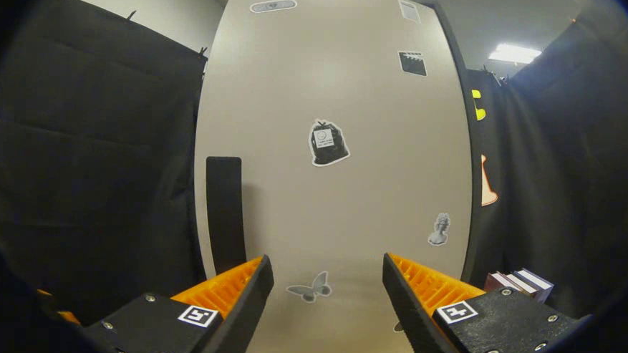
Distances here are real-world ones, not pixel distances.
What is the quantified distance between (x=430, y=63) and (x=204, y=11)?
2799 millimetres

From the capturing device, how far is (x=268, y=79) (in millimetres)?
230

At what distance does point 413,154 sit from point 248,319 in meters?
0.249

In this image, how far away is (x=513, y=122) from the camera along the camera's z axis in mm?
829

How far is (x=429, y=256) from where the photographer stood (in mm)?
257

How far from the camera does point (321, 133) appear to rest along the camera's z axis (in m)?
0.238

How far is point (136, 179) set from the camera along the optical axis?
2.233 ft

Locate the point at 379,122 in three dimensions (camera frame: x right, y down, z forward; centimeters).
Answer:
(7.5, -7.0, 24.9)

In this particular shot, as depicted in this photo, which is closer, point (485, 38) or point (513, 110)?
point (513, 110)

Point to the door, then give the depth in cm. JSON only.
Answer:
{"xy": [338, 193], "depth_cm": 24.0}

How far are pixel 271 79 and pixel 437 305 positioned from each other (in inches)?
10.40

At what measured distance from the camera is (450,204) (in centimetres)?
26.2

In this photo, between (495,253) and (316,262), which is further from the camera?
(495,253)

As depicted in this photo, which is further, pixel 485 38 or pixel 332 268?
pixel 485 38

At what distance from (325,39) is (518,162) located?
3.653ft

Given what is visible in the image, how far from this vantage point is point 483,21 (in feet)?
4.589

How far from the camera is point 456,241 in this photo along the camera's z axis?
0.865 ft

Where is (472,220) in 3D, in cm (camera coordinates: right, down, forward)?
(22.3, 7.8, 26.7)
